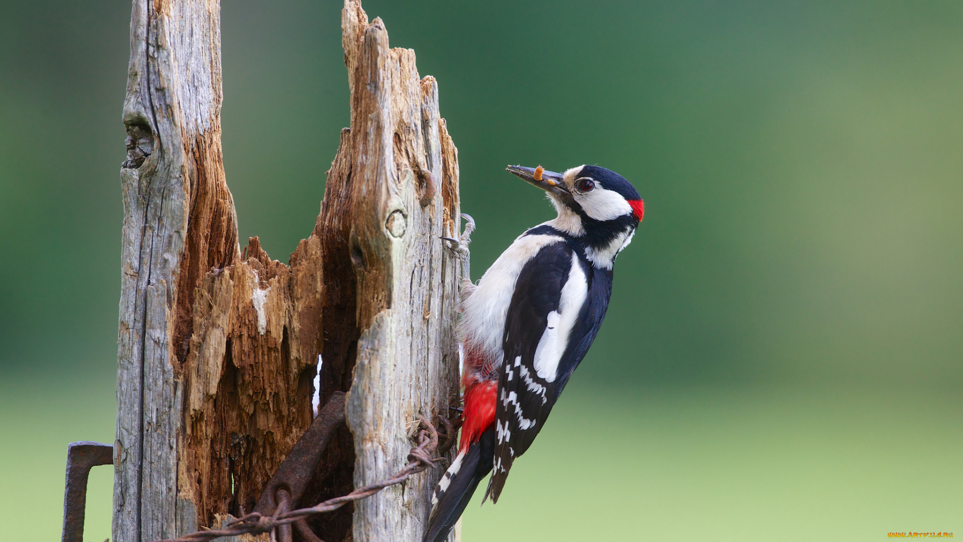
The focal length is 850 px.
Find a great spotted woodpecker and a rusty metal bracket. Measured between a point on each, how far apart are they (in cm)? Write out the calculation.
Great spotted woodpecker: at (533, 325), depth ≈ 47.9 cm
Rusty metal bracket: at (301, 463), depth ≈ 36.8 cm
Difference across the image ≈ 12.0 cm
Depth difference = 47.9 − 36.8 = 11.1 cm
Total distance = √(difference across the image² + depth difference²) = √(12.0² + 11.1²) = 16.3 cm
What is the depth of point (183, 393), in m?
0.356
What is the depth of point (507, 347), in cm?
46.5
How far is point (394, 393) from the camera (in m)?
0.363
